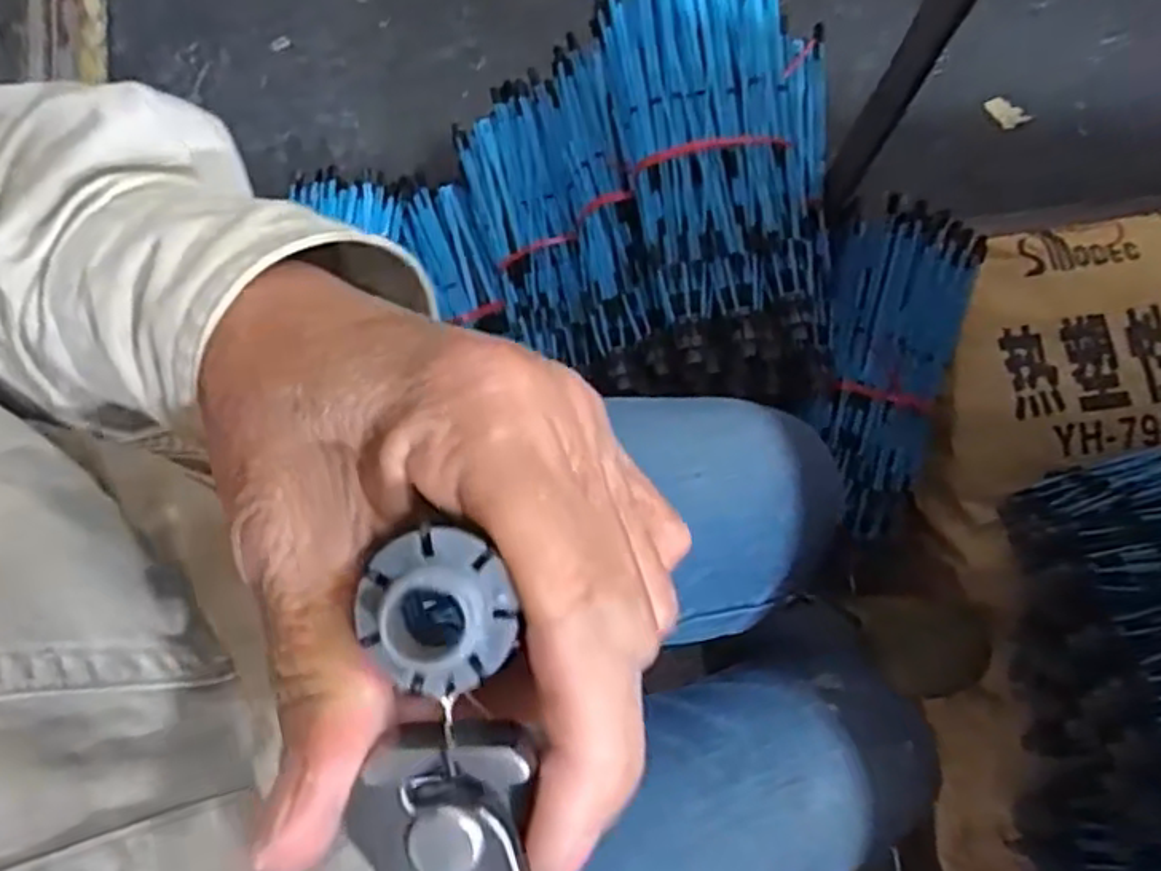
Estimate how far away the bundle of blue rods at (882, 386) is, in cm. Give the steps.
Opposite edges: (944, 212), (851, 532)
True size ≈ 29.5 cm
Size in pixels = √((944 − 851)² + (532 − 212)²) = 333 px
Focal length ≈ 900 px
Distance = focal length × true size / size in pixels = 900 × 29.5 / 333 = 79.7 cm
